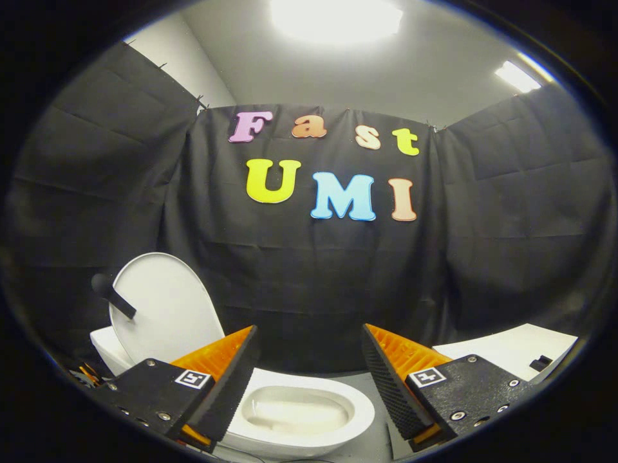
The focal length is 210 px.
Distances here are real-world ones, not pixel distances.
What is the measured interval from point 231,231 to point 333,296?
698 mm

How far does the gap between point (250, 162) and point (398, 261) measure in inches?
44.82

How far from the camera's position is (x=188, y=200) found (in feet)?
3.653

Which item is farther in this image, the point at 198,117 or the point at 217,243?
the point at 198,117

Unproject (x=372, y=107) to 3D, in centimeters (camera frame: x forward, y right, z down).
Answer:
(224.4, 82.8, -190.2)

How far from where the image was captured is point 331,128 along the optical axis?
134.7 cm

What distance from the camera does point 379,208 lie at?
121.3cm

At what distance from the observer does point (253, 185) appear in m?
1.198

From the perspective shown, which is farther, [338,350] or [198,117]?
[198,117]

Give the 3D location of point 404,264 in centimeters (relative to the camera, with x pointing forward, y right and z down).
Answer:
(115.6, 57.1, 22.3)

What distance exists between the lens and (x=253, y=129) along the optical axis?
1.300m

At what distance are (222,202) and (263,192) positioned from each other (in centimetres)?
24.9

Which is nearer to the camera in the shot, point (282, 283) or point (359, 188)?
point (282, 283)

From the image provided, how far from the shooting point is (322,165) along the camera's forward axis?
4.129 feet

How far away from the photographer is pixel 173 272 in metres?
0.419

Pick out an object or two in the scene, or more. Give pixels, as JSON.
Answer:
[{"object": "white ledge", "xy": [509, 350]}, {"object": "white toilet bowl", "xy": [303, 418]}, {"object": "toilet lid", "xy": [167, 308]}, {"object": "dark handle", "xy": [113, 296]}]

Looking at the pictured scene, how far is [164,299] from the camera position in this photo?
36.3cm

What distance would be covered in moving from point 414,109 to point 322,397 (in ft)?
10.567
